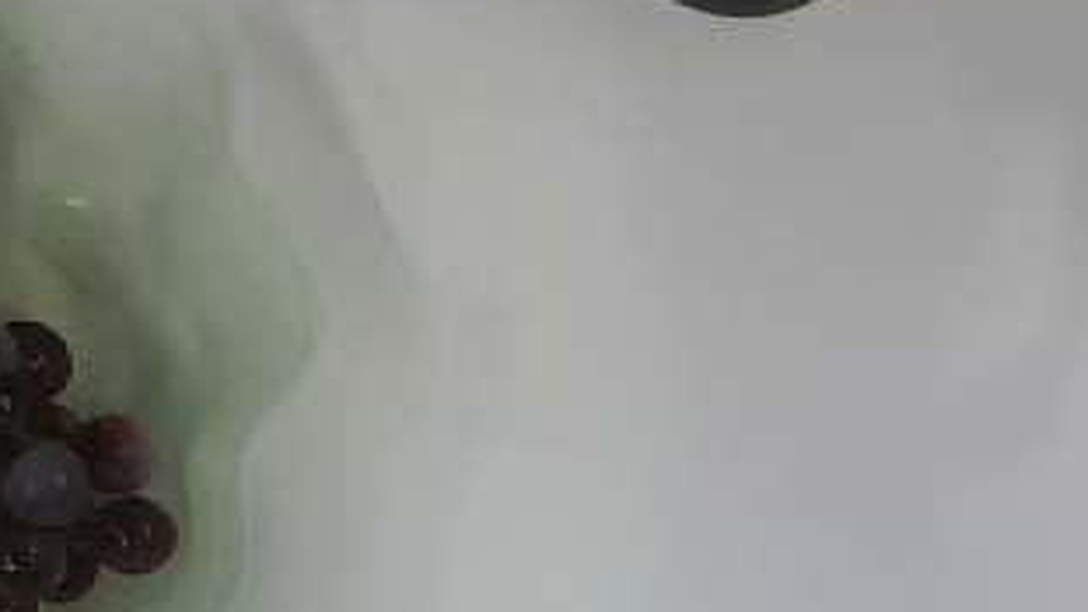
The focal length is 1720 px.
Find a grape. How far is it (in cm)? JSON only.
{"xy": [43, 487], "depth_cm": 36.9}
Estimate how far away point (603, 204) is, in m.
0.460
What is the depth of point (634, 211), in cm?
46.0
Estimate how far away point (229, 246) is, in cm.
41.8
